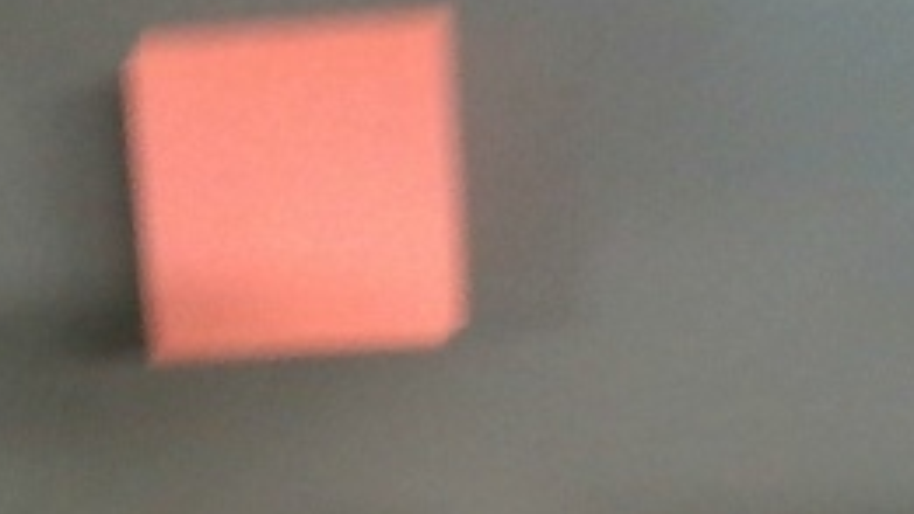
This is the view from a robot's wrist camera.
Before I do anything, I need to know how wide the orange block at (295, 145) is.
I'd estimate 6 centimetres.
If I'm looking through this camera, how far away is the orange block at (295, 145)?
26 centimetres from the camera.
